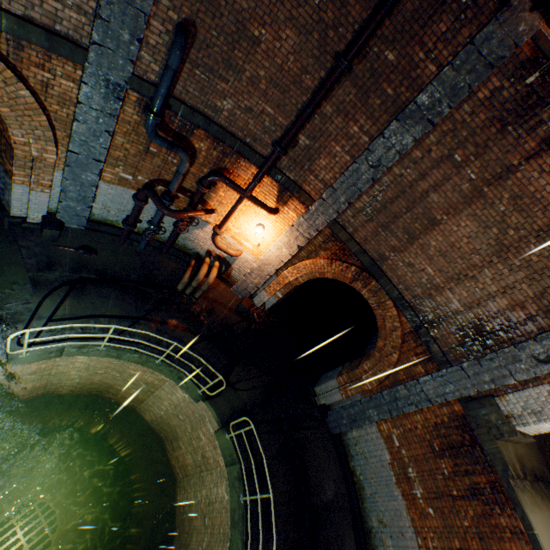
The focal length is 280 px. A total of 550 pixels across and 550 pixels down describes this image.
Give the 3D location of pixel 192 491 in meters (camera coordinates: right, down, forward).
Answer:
(-2.84, 7.40, 9.41)

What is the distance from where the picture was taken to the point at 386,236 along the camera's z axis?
725 cm

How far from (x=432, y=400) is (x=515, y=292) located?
3.21m

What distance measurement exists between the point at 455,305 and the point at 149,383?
9405 mm

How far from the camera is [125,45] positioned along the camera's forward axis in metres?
4.78

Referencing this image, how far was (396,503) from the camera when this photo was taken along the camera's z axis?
285 inches

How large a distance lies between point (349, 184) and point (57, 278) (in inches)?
307

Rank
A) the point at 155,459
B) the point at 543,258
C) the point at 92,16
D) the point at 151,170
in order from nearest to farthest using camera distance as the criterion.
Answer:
the point at 92,16
the point at 543,258
the point at 151,170
the point at 155,459

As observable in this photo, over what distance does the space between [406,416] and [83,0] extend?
36.1 ft

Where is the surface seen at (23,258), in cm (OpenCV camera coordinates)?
(-619, -41, 677)

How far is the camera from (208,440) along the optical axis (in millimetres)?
8758

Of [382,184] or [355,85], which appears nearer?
[355,85]

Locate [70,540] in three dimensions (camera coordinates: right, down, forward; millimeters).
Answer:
(-8964, 11682, 12078)

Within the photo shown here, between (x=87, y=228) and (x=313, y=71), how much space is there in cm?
713

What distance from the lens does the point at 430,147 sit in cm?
606

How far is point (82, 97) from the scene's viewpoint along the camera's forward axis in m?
5.20

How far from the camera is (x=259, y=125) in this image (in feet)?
21.0

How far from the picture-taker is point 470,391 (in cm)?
639

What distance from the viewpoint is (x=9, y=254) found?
6750mm

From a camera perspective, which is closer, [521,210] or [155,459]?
[521,210]

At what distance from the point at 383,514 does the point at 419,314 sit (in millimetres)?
5460

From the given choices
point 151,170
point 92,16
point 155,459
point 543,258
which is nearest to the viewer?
point 92,16

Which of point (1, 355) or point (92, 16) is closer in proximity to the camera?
point (92, 16)
